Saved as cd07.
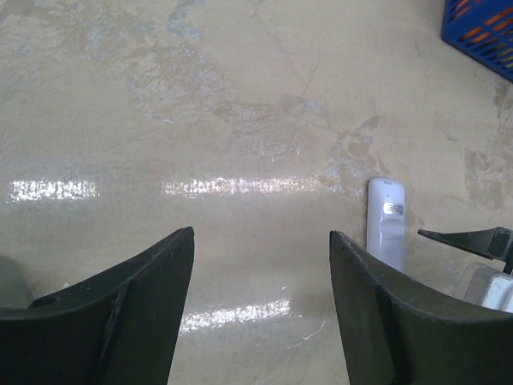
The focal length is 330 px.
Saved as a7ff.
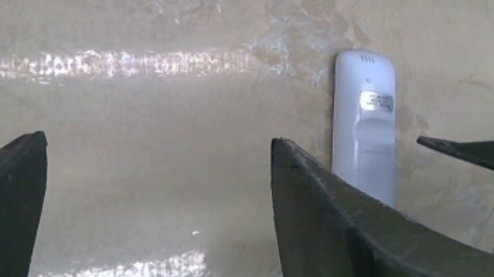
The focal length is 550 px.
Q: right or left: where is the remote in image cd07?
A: Right.
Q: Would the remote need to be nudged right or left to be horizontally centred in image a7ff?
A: Left.
